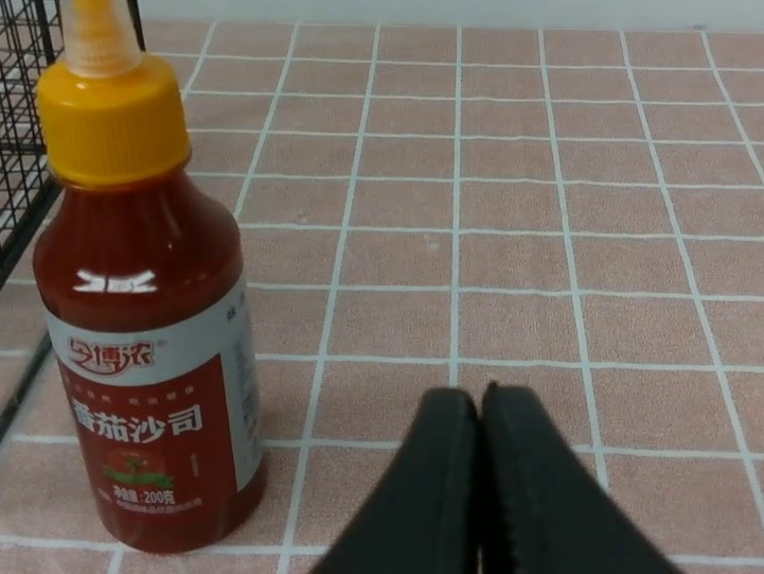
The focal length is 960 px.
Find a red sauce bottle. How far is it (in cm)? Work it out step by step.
Pixel: (146, 310)
Opposite edges: (34, 274), (234, 221)
Size in pixels = √((234 − 34)² + (274 − 221)²) = 207 px
Real size ≈ 4.8 cm
Depth = focal length × real size / size in pixels = 960 × 4.8 / 207 = 22.3 cm
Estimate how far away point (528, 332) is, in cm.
36.5
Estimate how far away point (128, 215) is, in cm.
22.2
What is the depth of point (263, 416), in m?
0.328
